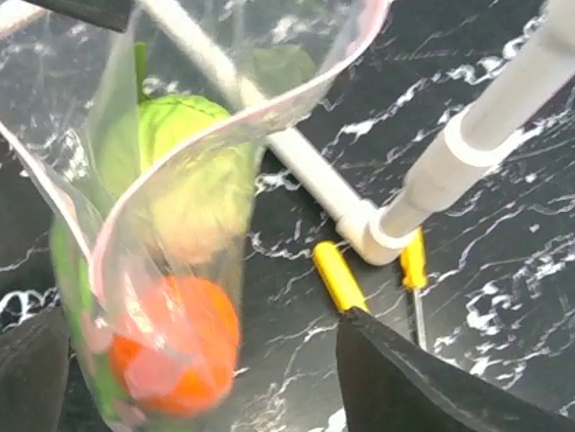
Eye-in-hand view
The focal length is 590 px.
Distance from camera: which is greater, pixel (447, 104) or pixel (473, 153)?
pixel (447, 104)
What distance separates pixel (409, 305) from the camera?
about 478mm
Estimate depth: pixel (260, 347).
about 442mm
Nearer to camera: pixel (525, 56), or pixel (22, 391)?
pixel (22, 391)
